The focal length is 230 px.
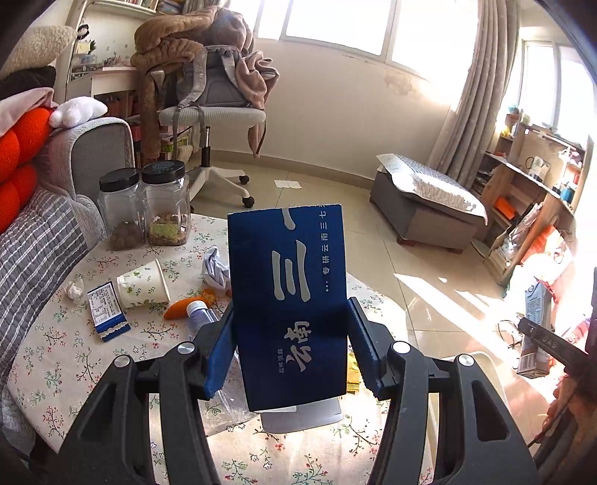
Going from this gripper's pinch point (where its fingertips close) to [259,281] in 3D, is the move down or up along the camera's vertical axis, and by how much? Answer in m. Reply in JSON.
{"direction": "up", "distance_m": 0.020}

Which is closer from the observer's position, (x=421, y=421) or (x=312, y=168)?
(x=421, y=421)

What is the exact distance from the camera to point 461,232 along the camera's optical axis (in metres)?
1.087

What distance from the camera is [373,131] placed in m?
1.520

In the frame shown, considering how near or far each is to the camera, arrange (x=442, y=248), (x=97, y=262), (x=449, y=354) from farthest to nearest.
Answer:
(x=442, y=248)
(x=449, y=354)
(x=97, y=262)

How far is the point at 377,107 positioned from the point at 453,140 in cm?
62.8

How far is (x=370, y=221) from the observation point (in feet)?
4.246

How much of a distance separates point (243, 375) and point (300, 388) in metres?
0.030

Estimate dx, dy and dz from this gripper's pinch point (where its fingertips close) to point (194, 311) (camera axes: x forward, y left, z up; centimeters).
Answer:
(15.5, 13.6, -5.3)

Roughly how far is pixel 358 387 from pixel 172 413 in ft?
0.945

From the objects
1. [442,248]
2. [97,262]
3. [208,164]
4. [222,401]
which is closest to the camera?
[222,401]

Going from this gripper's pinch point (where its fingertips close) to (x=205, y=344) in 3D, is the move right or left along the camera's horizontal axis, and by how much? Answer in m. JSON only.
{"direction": "left", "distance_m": 0.034}

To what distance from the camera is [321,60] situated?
1.248 m

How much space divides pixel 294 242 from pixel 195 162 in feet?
5.973

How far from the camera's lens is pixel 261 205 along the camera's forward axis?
121.2cm

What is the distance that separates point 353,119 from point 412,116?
0.481 metres

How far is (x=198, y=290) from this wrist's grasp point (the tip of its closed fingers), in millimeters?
288

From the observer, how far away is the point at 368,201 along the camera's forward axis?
1537 millimetres

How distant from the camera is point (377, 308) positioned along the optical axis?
0.397 meters

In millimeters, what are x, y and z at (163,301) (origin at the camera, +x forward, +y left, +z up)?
(309, 202, -84)

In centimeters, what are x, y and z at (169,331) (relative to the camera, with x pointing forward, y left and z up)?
(29.0, 18.6, -12.5)

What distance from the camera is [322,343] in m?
0.104

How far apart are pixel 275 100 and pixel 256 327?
5.850 feet

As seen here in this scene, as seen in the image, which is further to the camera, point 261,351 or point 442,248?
point 442,248

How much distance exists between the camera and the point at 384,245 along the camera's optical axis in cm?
111.0

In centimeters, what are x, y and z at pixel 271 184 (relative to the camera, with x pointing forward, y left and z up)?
(146.4, 15.1, 41.0)

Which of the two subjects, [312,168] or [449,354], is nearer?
[449,354]
